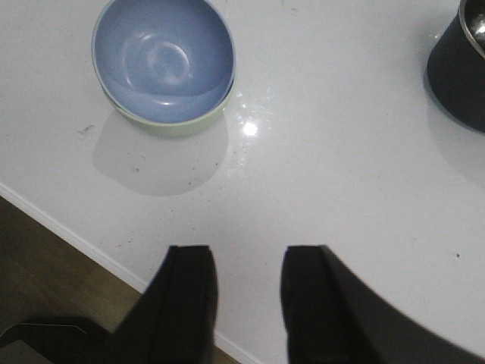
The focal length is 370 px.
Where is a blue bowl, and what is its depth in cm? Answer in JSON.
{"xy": [164, 52], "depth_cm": 40.9}
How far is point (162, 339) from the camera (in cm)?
7.9
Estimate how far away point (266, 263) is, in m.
0.35
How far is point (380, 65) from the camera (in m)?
0.47
